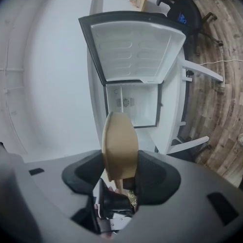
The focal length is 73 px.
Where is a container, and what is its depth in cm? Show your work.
Position in the image: (119, 152)
Opposite edges: (101, 146), (138, 146)
Apparent span = 138 - 101 = 37 px
Physical span ≈ 4.7 cm
Distance from the camera = focal length × physical span / apparent span = 73 × 4.7 / 37 = 9.3 cm
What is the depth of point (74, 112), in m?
0.92
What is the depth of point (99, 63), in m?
0.34
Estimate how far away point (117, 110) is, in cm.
83.4
